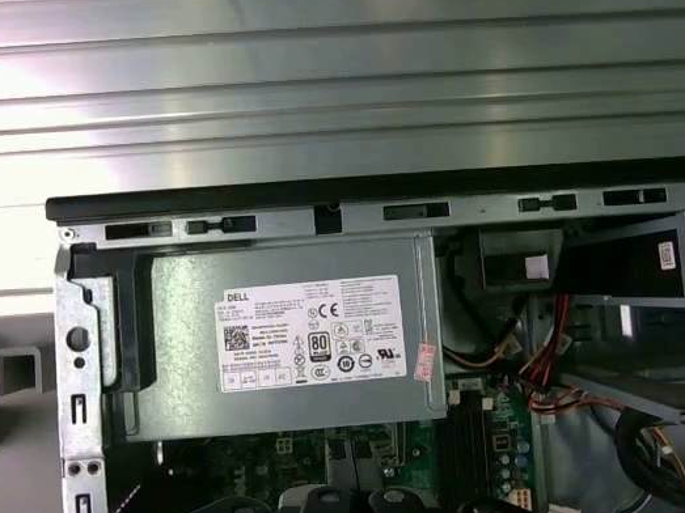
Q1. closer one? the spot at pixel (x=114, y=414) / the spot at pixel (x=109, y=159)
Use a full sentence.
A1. Between the spot at pixel (x=114, y=414) and the spot at pixel (x=109, y=159), the one closer to the camera is the spot at pixel (x=114, y=414).

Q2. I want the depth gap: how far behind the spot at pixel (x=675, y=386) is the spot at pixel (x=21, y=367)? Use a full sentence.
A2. The depth of the spot at pixel (x=21, y=367) exceeds that of the spot at pixel (x=675, y=386) by 6.3 cm.

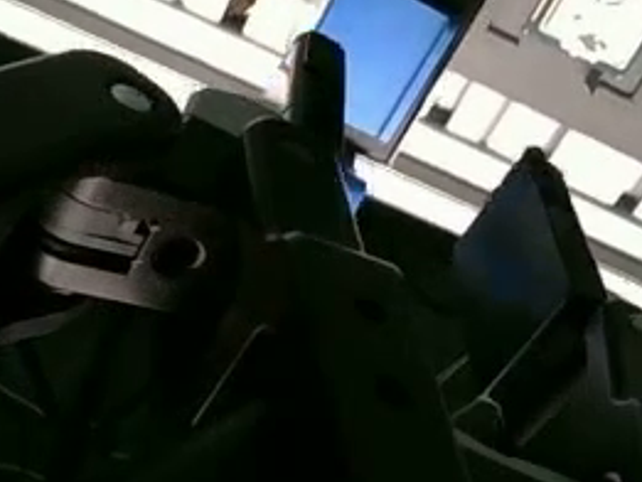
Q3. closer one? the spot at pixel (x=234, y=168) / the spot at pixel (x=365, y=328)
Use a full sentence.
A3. Between the spot at pixel (x=234, y=168) and the spot at pixel (x=365, y=328), the one closer to the camera is the spot at pixel (x=365, y=328).

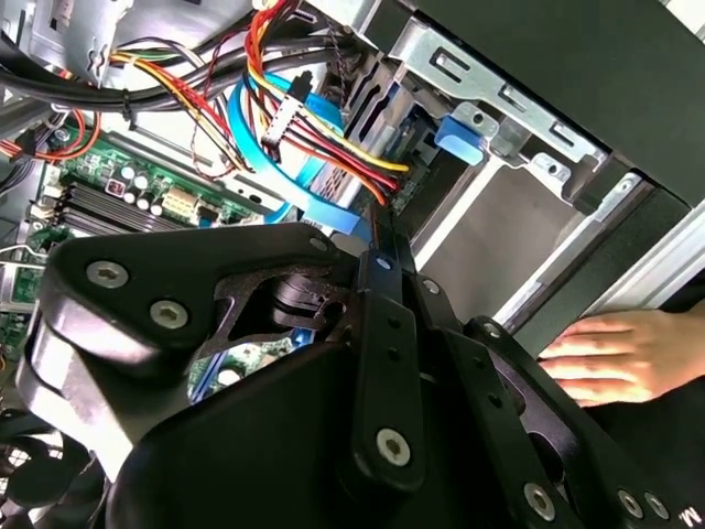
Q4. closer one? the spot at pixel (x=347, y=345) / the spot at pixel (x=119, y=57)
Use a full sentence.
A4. Between the spot at pixel (x=347, y=345) and the spot at pixel (x=119, y=57), the one closer to the camera is the spot at pixel (x=347, y=345).

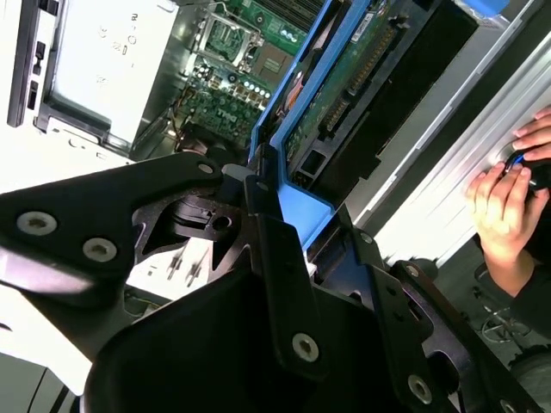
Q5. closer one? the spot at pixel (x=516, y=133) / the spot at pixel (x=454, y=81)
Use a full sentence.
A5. Between the spot at pixel (x=516, y=133) and the spot at pixel (x=454, y=81), the one closer to the camera is the spot at pixel (x=454, y=81).

